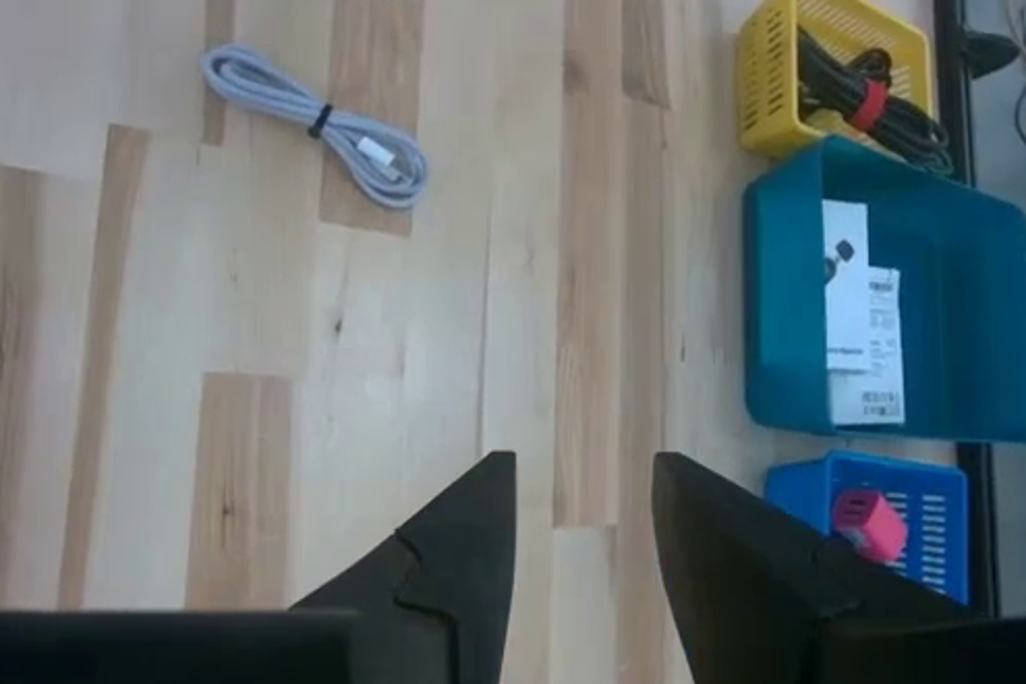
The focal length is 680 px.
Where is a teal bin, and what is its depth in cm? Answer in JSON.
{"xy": [946, 231], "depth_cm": 55.1}
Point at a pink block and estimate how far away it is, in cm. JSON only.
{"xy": [867, 521], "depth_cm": 44.6}
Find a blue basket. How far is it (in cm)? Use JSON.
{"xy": [923, 488], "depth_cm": 47.7}
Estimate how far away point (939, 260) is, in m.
0.572
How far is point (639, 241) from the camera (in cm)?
41.4
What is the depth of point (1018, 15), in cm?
258.9
